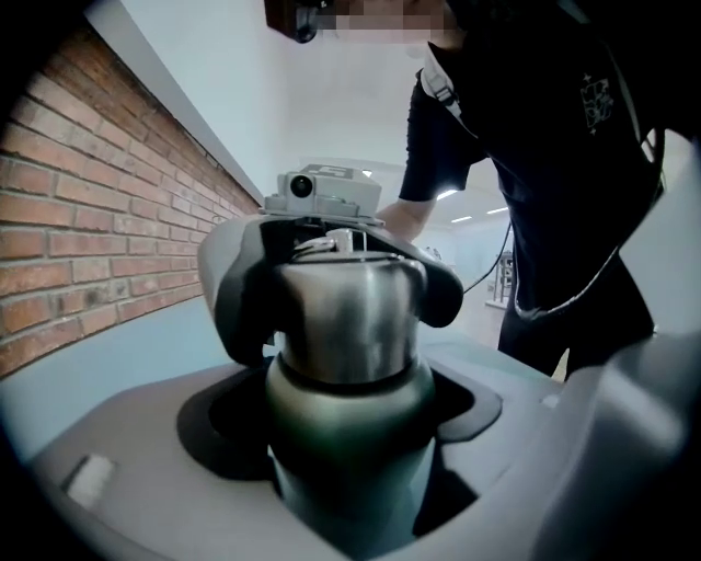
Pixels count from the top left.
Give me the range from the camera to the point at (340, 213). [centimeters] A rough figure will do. Roughly 12cm.
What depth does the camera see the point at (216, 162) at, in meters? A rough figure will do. Its depth is about 0.59m.
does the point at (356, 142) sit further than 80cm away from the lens yes
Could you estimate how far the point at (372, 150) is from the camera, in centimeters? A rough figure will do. About 166cm from the camera.
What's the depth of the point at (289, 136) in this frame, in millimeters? Approximately 1473mm.
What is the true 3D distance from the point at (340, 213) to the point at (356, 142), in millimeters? 2181mm or so.
